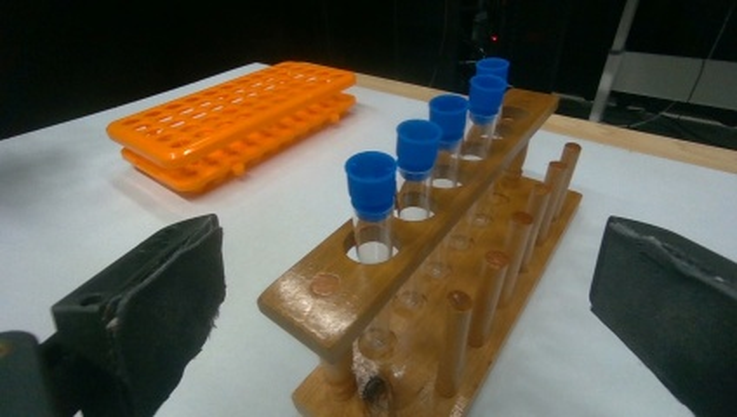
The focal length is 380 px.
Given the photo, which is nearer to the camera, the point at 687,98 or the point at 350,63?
the point at 687,98

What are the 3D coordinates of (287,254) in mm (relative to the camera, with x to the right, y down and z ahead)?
(-57, 34, 271)

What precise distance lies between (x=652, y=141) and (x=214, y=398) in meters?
0.482

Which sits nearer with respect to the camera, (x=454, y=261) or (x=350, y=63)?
(x=454, y=261)

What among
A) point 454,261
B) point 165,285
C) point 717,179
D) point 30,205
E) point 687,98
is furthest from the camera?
point 687,98

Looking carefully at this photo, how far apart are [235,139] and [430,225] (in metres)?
0.244

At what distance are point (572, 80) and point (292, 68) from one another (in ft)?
6.438

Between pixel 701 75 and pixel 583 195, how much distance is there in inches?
56.67

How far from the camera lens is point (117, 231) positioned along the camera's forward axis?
0.996ft

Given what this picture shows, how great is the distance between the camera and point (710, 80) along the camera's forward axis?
127.8 cm

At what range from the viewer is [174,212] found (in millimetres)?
321

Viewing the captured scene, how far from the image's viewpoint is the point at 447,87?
1640 millimetres

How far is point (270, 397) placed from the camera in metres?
0.189

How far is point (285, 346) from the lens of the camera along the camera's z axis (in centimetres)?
21.1

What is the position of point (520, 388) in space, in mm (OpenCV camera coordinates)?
(75, 88, 184)

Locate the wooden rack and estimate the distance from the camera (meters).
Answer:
[426,287], 0.220 meters

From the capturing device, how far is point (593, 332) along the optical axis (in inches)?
8.08

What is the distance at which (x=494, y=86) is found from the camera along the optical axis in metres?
0.178
